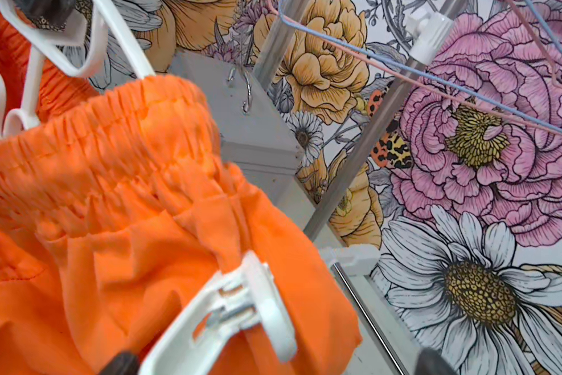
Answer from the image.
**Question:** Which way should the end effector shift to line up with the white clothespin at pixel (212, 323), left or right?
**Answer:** For the white clothespin at pixel (212, 323), it's left.

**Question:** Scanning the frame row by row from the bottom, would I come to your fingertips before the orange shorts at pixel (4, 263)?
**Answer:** Yes.

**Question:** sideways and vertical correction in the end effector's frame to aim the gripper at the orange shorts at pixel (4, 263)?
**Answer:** It's 0.145 meters to the left and 0.054 meters down.

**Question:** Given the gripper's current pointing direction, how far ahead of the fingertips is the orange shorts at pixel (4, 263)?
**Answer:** Around 0.093 meters to go.

